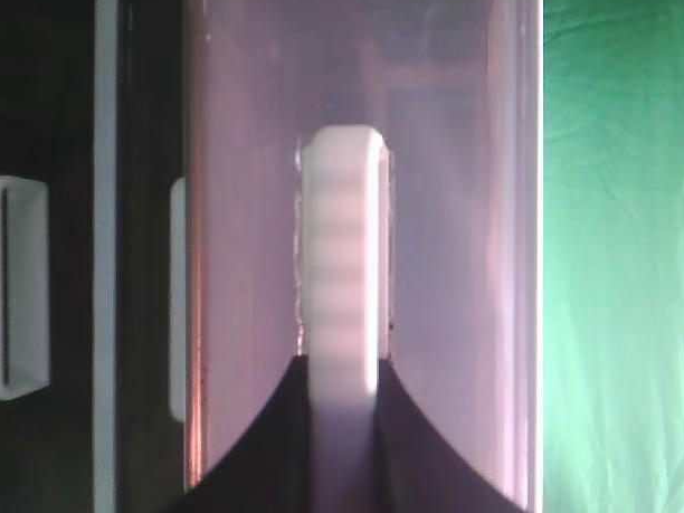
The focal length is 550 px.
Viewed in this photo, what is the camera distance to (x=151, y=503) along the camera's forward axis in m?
0.259

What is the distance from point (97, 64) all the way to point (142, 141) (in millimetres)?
46

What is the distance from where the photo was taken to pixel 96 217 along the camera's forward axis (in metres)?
0.261

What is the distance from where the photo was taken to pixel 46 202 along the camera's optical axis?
0.268m

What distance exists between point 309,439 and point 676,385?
412 mm

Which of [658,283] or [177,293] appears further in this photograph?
[658,283]

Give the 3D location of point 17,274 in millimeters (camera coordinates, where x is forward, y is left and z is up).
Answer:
(251, 147, -8)

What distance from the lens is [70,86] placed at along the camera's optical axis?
268 millimetres

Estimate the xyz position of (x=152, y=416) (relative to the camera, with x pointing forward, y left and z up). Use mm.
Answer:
(257, 87, -73)

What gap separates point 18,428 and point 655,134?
0.451m

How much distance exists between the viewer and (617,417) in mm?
417

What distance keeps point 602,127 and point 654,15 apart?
9.3cm

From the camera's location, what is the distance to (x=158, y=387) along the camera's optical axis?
0.843ft

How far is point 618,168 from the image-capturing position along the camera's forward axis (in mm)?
416

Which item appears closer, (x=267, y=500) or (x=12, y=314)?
(x=267, y=500)

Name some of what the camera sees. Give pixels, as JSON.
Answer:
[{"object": "drawer", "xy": [361, 119]}]

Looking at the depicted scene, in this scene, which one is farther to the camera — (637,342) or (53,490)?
(637,342)

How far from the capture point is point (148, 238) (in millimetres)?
256
